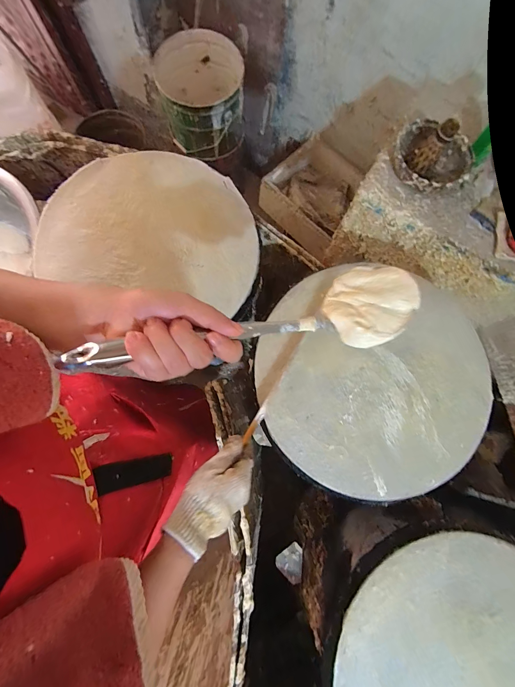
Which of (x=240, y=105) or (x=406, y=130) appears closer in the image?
(x=406, y=130)

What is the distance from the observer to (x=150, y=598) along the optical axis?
31.1cm

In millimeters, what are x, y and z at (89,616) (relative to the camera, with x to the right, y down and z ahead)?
(-111, 180, 194)

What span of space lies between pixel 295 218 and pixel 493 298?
80.8cm

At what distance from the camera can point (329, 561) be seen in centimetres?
55.9

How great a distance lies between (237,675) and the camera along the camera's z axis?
18.63 inches

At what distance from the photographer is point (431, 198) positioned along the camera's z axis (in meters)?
0.578

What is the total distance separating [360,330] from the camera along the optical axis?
30.5cm

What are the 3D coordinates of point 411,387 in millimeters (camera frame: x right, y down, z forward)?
(248, 71, 473)

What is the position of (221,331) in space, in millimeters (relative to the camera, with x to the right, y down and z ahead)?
(-29, -10, 242)

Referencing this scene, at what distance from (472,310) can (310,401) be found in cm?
50.0

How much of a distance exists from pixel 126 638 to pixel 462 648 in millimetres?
478

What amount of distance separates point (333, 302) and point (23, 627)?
342mm

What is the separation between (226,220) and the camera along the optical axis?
1.720 feet

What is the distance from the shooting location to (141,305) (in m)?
0.236

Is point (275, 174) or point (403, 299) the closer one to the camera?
point (403, 299)

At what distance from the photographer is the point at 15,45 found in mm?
1272

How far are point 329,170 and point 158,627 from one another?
5.153 feet

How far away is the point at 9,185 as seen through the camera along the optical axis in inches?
26.48

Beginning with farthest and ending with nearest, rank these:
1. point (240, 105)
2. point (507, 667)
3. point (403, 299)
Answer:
point (240, 105) > point (507, 667) > point (403, 299)

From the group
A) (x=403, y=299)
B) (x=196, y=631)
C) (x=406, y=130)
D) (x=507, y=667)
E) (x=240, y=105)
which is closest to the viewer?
(x=403, y=299)

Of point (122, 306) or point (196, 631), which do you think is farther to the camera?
point (196, 631)

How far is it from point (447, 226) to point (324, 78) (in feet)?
3.116
